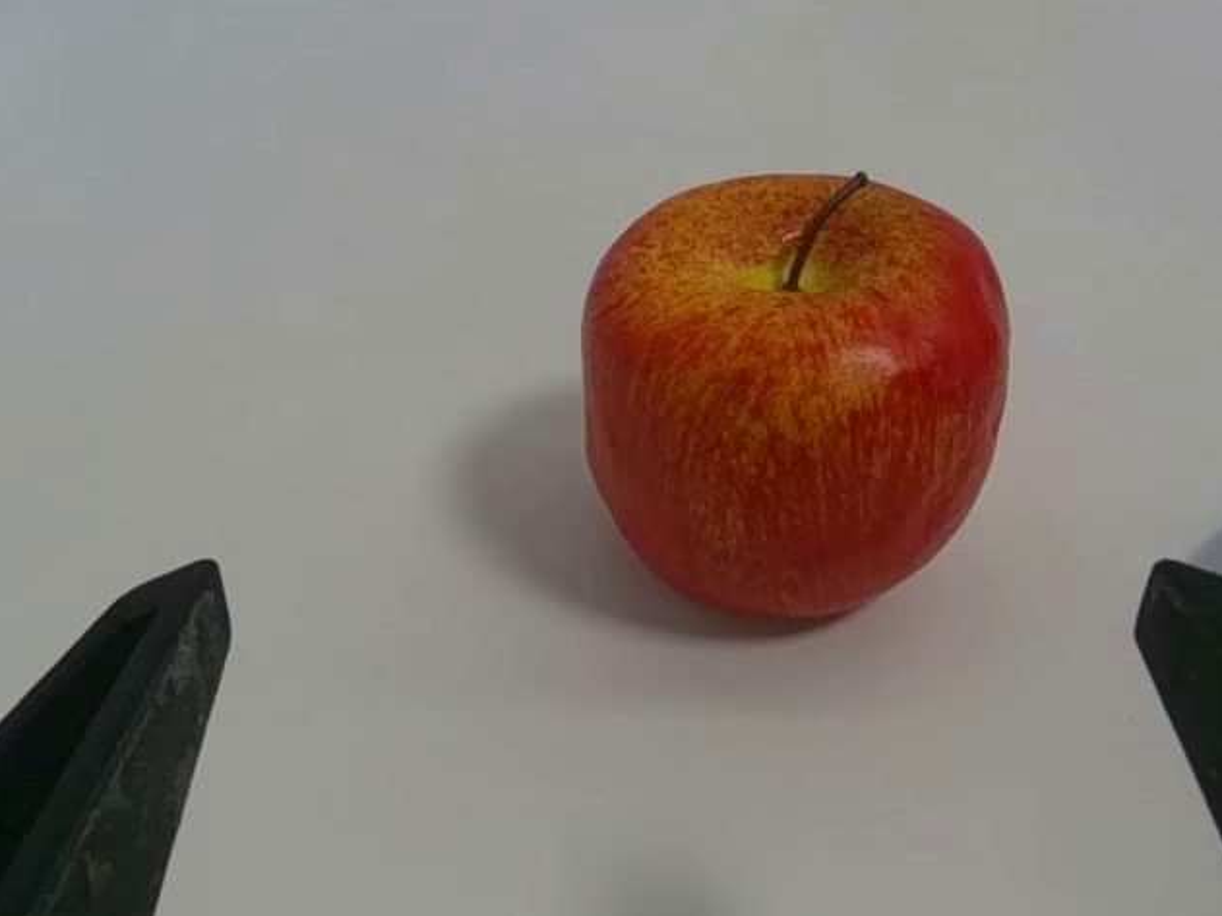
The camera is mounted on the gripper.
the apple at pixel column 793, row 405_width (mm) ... 72
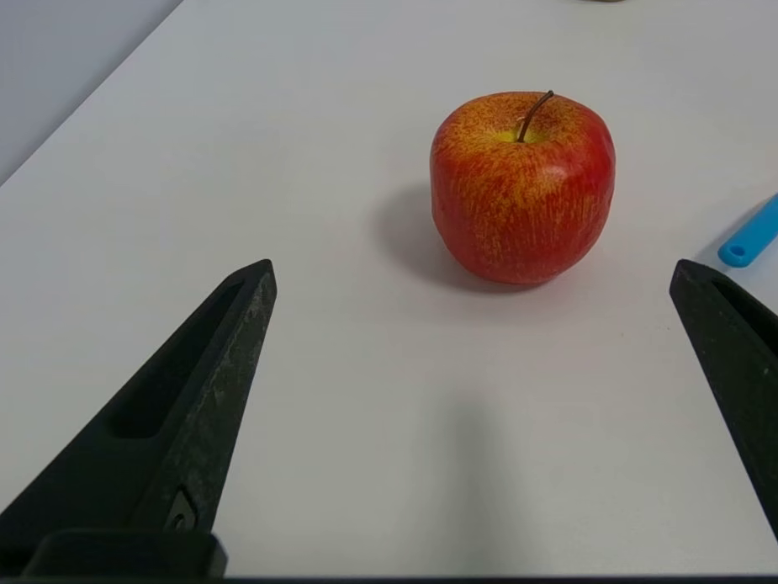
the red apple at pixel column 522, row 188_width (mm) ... 71
